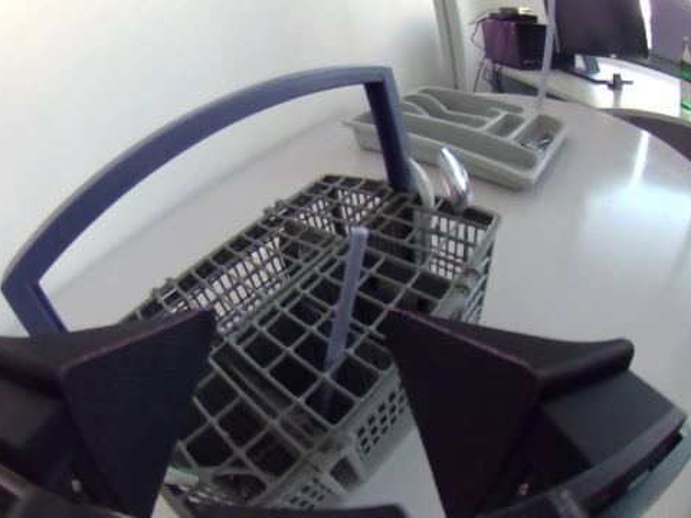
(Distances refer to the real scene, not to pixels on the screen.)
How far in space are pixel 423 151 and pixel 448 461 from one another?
1.559 ft

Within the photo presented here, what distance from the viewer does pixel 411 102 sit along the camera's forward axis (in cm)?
61.1

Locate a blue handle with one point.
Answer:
(343, 311)

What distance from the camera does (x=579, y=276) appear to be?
274 millimetres

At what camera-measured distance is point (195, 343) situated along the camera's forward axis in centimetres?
8.5

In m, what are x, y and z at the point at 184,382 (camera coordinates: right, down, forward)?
(-0.043, 0.035, 0.078)

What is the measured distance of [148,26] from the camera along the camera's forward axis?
15.27 inches

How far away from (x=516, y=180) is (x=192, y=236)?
47.3cm

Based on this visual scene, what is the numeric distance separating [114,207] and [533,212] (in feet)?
2.153

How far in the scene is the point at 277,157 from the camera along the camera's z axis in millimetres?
639

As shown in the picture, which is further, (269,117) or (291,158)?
(269,117)

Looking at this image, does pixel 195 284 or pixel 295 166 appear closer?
pixel 195 284

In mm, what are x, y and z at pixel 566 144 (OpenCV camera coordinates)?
(423, -199, 483)

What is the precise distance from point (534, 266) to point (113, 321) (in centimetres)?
50.0

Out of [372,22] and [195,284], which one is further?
[372,22]

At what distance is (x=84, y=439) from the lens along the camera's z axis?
0.036 m

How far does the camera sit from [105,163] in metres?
0.430

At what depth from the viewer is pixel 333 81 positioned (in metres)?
0.134
